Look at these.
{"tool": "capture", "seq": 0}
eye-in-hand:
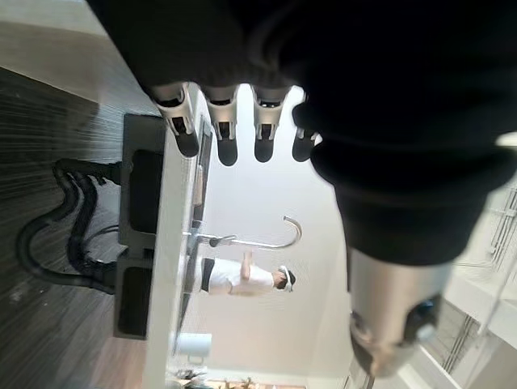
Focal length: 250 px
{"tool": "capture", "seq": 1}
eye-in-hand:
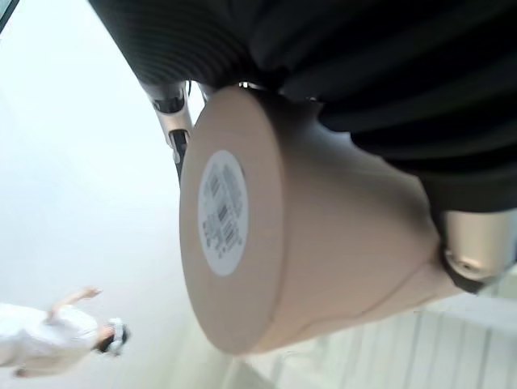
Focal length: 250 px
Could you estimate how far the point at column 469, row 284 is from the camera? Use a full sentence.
The distance from the camera to the point at column 469, row 284 comes out to 0.095 metres.
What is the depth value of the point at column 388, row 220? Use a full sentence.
The distance between the lens and the point at column 388, row 220 is 0.086 metres.
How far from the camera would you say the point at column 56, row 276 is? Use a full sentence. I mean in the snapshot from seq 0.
As far as I can tell, the point at column 56, row 276 is 0.782 metres from the camera.
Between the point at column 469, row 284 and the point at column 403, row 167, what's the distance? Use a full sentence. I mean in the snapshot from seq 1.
The point at column 403, row 167 lies at a distance from the point at column 469, row 284 of about 0.060 metres.
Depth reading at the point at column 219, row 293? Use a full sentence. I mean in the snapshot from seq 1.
The camera sees the point at column 219, row 293 at a depth of 0.098 metres.
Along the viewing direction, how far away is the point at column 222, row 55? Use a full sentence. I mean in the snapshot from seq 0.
Measured from the camera, the point at column 222, row 55 is 0.075 metres away.
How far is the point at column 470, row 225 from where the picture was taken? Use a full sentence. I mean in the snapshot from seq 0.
Looking through the camera, the point at column 470, row 225 is about 0.064 metres away.
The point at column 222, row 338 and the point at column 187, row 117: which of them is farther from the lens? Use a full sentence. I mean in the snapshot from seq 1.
Of the point at column 222, row 338 and the point at column 187, row 117, the one with the larger depth is the point at column 187, row 117.
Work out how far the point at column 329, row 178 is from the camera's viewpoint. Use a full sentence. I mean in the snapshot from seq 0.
The camera depth at the point at column 329, row 178 is 0.071 metres.
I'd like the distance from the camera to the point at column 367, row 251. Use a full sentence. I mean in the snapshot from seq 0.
The distance from the camera to the point at column 367, row 251 comes out to 0.077 metres.
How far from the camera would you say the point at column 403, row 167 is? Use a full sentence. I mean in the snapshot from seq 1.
The point at column 403, row 167 sits 0.071 metres from the camera.
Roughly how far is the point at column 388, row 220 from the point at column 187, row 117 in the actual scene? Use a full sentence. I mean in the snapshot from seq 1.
In the real scene, the point at column 388, row 220 and the point at column 187, row 117 are separated by 0.122 metres, point to point.
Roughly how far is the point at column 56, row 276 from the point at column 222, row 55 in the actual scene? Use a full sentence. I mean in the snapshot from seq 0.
The point at column 222, row 55 lies at a distance from the point at column 56, row 276 of about 0.982 metres.
